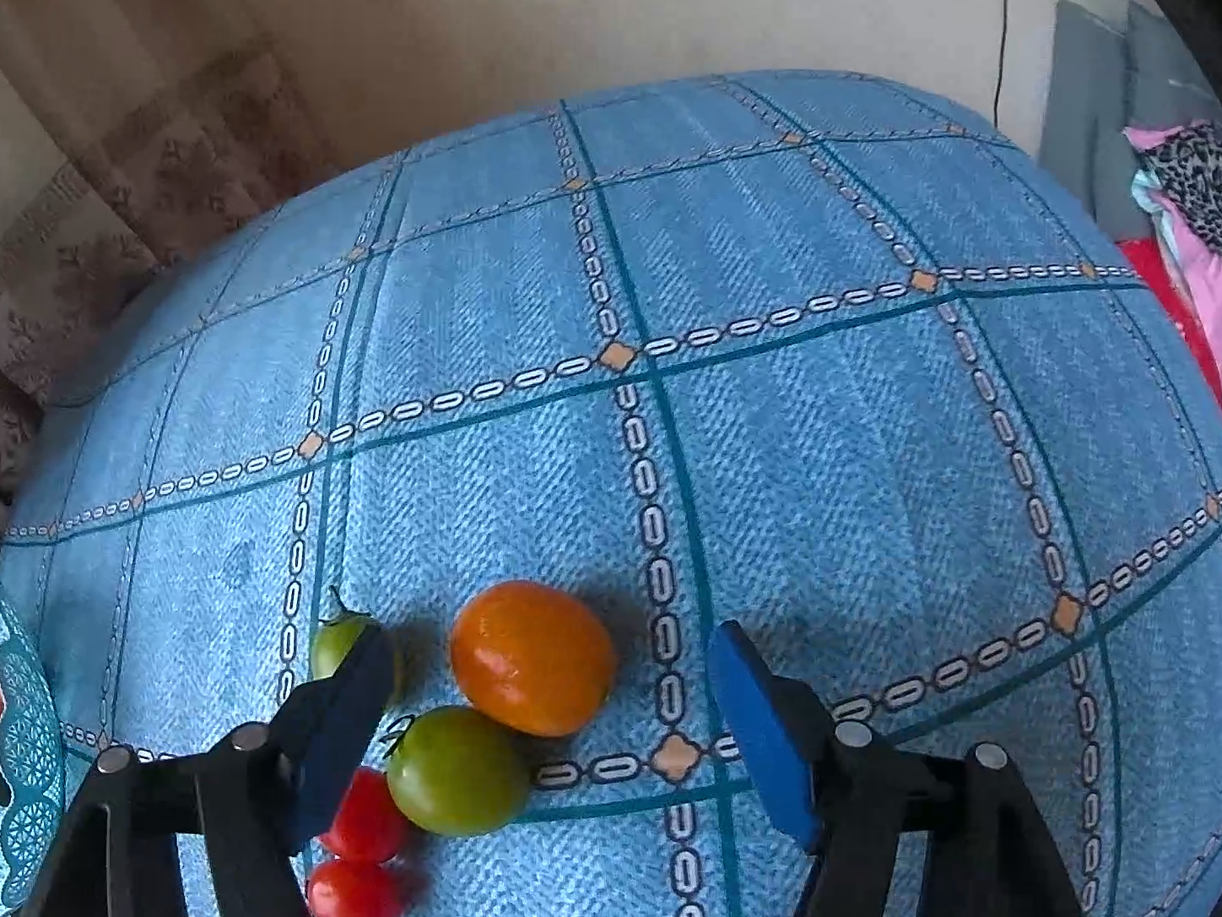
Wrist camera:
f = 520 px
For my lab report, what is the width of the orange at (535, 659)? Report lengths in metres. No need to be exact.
0.04 metres
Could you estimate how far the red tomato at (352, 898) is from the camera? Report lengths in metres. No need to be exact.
0.10 metres
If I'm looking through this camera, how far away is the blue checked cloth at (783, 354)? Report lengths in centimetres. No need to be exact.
16 centimetres
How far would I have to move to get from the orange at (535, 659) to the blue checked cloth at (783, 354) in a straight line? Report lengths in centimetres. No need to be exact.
13 centimetres
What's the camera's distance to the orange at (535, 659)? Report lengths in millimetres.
111 millimetres
